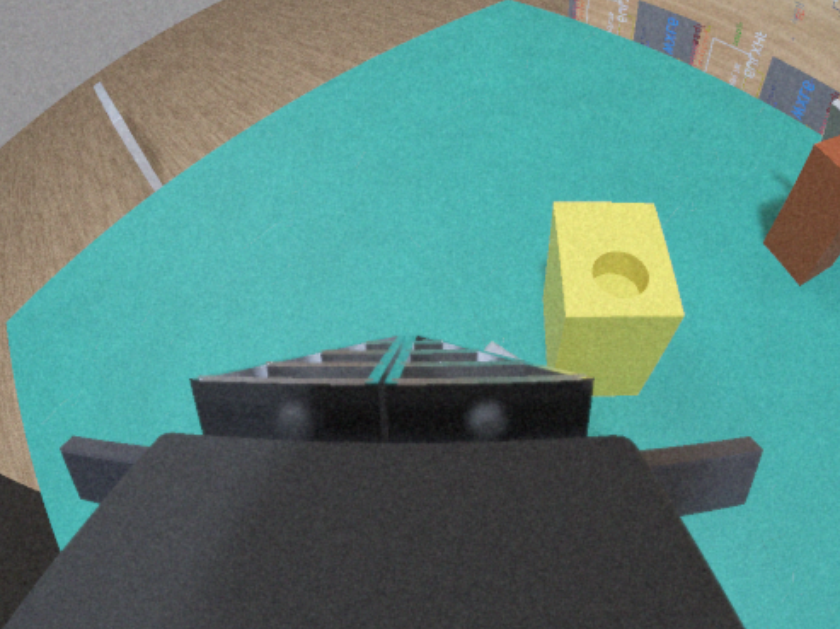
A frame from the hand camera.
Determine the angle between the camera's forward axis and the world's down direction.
34°

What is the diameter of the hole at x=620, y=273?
0.024 m

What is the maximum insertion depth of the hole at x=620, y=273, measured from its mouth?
0.015 m

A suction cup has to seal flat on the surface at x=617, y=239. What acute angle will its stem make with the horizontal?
90°

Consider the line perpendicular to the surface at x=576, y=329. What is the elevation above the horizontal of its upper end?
0°

